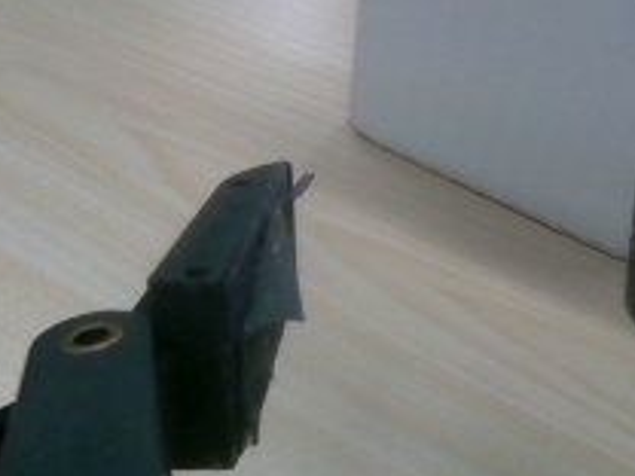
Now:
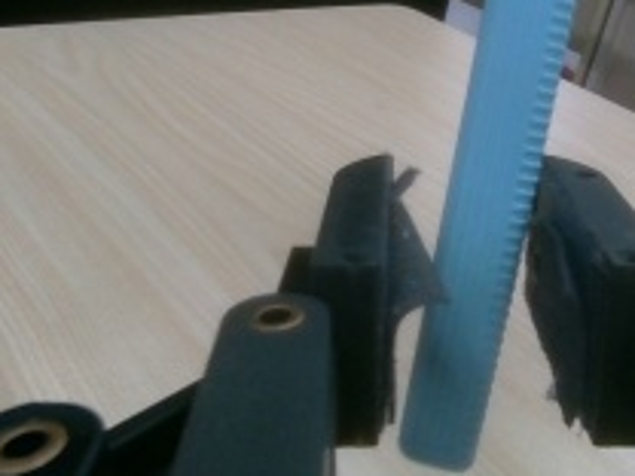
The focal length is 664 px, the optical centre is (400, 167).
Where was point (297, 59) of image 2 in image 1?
out of view
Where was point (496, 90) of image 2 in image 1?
moved
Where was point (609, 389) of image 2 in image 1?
on the gripper
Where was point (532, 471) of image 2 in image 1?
[67, 129]
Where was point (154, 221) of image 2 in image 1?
out of view
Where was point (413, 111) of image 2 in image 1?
out of view
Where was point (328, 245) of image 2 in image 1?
on the gripper
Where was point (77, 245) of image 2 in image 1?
out of view
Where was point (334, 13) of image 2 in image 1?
out of view
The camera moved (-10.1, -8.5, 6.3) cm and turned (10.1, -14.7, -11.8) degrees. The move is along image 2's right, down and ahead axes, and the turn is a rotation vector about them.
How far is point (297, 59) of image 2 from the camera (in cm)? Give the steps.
Same point in image 1: out of view, so can't triangulate
Depth by eye: about 47.8 cm
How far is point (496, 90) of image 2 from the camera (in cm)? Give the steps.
Same point in image 1: it moved, so can't triangulate
Depth by eye: about 8.8 cm
